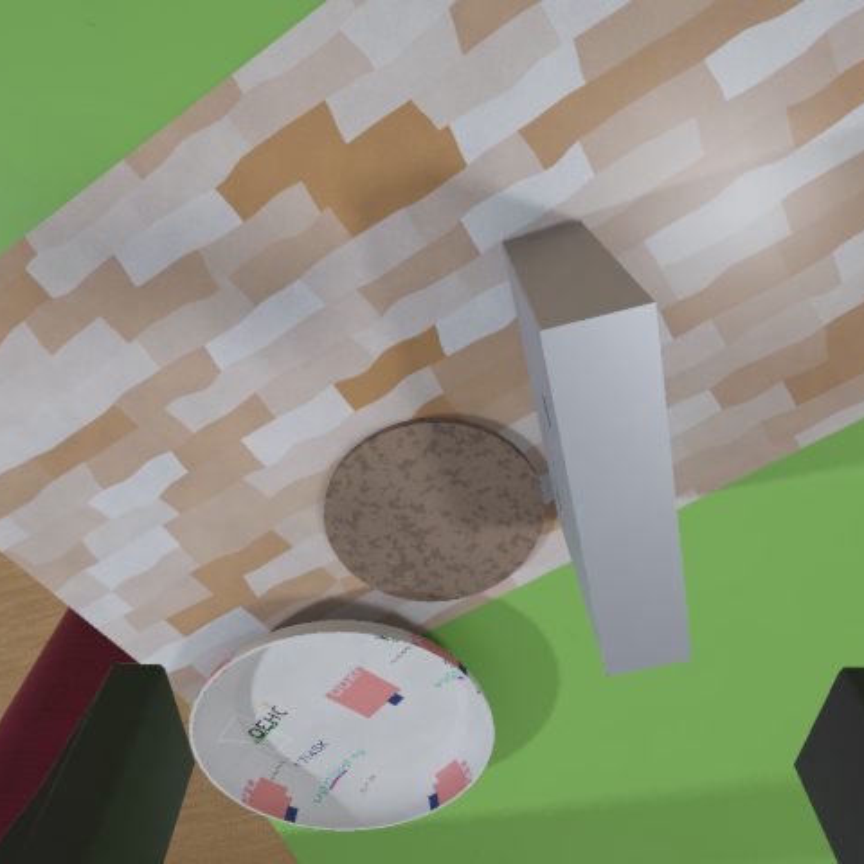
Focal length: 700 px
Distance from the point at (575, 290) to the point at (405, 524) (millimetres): 131
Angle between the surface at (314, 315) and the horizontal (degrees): 0
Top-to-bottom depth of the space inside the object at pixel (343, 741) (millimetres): 17
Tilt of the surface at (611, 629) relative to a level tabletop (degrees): 0
